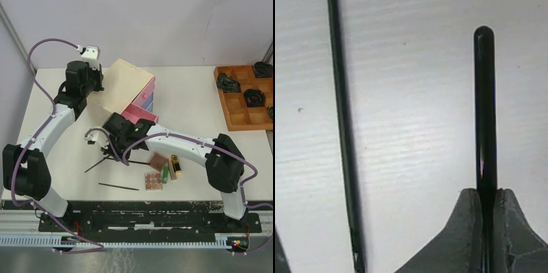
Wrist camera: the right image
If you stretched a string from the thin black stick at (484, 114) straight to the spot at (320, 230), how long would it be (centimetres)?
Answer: 16 cm
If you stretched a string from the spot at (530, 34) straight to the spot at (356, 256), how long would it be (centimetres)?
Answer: 15 cm
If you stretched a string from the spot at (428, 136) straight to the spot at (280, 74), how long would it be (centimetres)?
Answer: 8 cm
